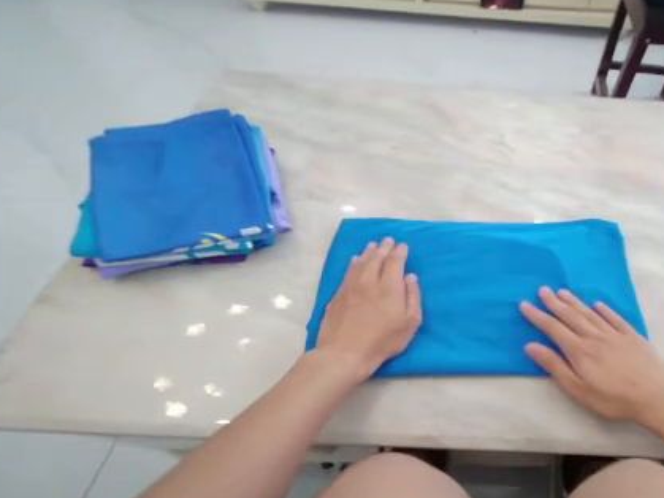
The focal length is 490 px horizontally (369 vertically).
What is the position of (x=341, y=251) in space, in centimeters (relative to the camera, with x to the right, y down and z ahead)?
(1.4, 0.4, 57.6)

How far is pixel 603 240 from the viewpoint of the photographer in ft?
1.67

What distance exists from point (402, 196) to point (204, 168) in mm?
217

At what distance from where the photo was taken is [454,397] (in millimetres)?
430

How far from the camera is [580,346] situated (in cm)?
38.8

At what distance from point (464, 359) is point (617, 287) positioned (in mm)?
199

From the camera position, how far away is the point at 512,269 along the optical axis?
1.647ft

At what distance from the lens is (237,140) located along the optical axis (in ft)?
2.08

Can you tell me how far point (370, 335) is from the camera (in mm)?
440

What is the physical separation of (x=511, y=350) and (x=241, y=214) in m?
0.33

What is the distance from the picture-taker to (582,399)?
1.189ft

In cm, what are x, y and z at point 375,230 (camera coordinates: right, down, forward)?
(5.1, -2.7, 57.5)

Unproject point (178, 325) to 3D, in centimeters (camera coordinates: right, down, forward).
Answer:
(-14.2, 10.4, 56.1)

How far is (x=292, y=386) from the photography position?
392 millimetres

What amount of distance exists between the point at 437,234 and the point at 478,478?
1.696 feet

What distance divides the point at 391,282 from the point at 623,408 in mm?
257

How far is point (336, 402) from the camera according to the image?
39.5 cm
